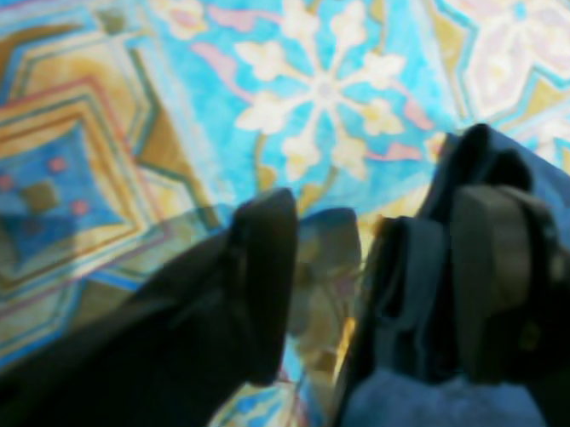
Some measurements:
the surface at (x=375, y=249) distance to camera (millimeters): 165
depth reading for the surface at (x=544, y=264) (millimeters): 74
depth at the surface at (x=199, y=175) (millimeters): 156
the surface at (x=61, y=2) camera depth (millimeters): 149
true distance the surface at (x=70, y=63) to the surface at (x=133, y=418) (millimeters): 111
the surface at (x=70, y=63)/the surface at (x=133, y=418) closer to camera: surface at (x=133, y=418)
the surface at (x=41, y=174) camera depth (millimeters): 149
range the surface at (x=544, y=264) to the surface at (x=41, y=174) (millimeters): 136
